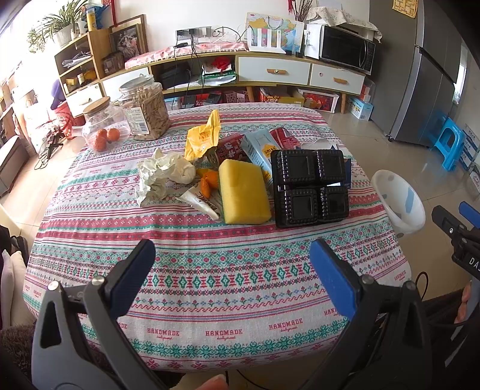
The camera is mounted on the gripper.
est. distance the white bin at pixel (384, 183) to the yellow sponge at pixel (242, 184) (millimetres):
412
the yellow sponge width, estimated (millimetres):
64
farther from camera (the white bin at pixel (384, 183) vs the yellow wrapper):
white bin
